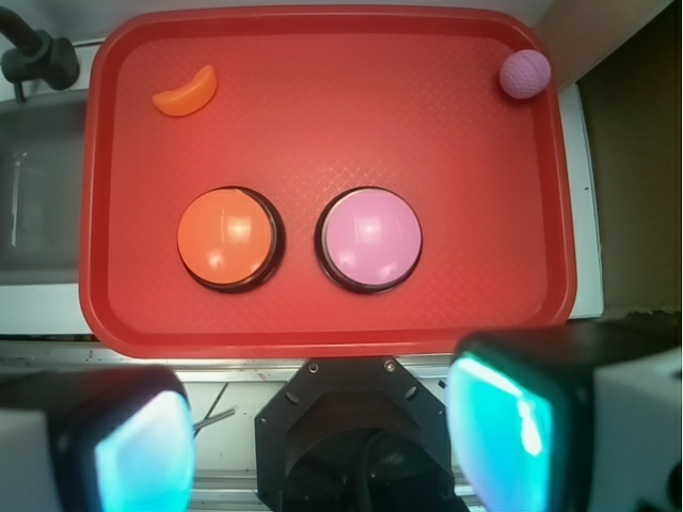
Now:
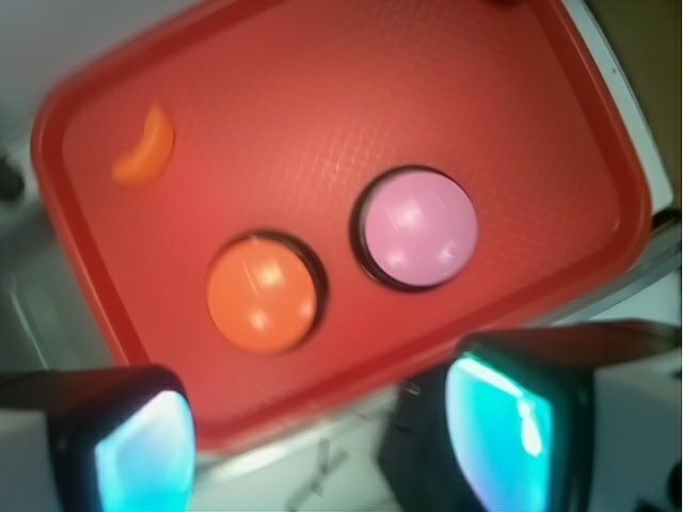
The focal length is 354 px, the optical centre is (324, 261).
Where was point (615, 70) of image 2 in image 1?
[587, 189]
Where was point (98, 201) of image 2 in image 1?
[131, 114]
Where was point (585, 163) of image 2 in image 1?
[529, 249]
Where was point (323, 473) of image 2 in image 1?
[210, 418]
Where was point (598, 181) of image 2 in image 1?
[534, 268]
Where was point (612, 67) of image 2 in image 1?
[586, 186]
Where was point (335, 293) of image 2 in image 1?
[286, 267]
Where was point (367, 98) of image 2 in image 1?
[376, 128]
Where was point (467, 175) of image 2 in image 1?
[430, 219]
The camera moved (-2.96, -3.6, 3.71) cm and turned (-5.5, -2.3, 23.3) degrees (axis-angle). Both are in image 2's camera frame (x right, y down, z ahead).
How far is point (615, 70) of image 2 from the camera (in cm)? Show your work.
Same point in image 1: (587, 189)
Lens distortion: too large to triangulate
Depth by eye ≈ 25.1 cm
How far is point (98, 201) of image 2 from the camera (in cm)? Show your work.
Same point in image 1: (131, 114)
Lens distortion: too large to triangulate
Depth by eye ≈ 26.4 cm
